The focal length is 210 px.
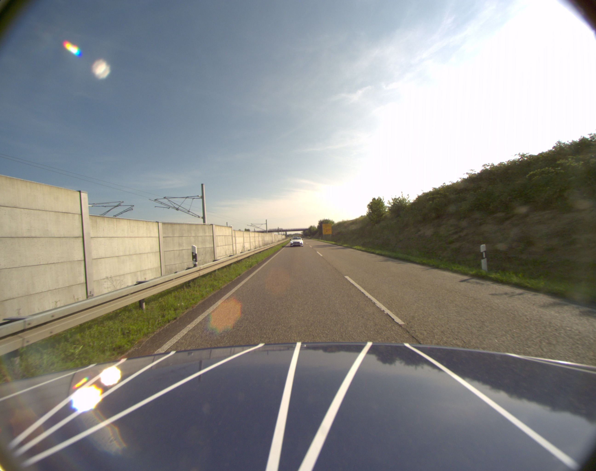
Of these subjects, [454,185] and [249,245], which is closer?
[454,185]

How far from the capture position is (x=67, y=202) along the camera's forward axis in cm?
869

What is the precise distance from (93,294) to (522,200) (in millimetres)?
22089

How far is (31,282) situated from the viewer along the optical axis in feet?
24.1

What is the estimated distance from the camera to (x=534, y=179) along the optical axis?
11993 mm

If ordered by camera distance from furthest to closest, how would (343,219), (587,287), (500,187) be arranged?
(343,219) > (500,187) > (587,287)

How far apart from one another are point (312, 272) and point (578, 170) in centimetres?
1210

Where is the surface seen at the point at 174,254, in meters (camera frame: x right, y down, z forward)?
(-9.10, 1.24, 15.30)

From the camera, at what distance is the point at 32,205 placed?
7506mm

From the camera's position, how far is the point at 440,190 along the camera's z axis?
20.8 meters

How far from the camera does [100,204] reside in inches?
882

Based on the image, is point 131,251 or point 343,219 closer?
point 131,251

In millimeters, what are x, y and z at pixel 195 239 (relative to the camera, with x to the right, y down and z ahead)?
(-8495, 97, 17078)

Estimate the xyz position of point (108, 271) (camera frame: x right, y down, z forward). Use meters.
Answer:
(-9.41, 1.64, 10.32)

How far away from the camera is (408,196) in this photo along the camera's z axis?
90.4ft

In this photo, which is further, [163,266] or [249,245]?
[249,245]

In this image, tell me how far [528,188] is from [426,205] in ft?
31.7

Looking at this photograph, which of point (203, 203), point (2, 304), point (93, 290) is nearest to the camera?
point (2, 304)

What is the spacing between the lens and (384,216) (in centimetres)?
3277

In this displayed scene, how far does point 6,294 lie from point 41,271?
3.69 feet

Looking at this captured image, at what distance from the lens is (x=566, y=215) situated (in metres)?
8.64

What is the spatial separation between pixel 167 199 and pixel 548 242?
2586 centimetres

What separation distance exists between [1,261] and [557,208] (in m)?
20.8
